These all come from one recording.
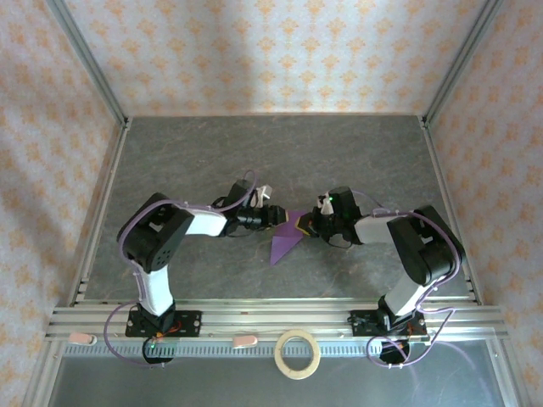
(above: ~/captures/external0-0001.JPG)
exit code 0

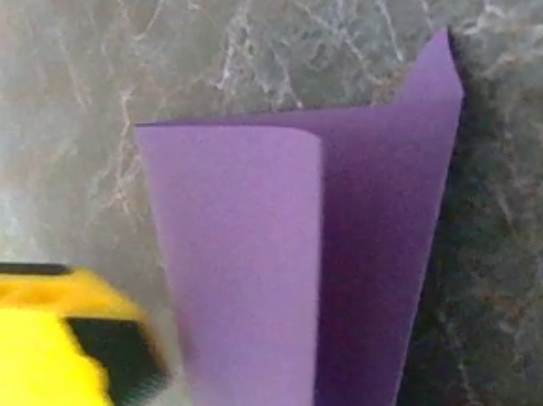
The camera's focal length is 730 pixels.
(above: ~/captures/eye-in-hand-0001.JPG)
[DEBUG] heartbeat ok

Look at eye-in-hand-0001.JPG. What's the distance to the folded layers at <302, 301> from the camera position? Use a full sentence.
The distance between the camera and the folded layers at <302, 301> comes out to 4.0 in.
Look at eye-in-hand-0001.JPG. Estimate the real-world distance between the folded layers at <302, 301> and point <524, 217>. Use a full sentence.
The direct distance between the folded layers at <302, 301> and point <524, 217> works out to 1.5 in.
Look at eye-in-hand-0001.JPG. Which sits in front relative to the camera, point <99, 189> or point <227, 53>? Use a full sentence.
Looking at point <99, 189> and point <227, 53>, the camera sits closer to point <227, 53>.
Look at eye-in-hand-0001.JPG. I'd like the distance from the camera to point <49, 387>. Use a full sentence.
From the look of it, point <49, 387> is 5.6 in from the camera.
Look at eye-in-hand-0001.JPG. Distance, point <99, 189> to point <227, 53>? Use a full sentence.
The distance from point <99, 189> to point <227, 53> is 2.8 in.
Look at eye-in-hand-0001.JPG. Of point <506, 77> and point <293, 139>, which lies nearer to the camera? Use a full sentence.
In the depth comparison of point <506, 77> and point <293, 139>, the closer one is point <506, 77>.
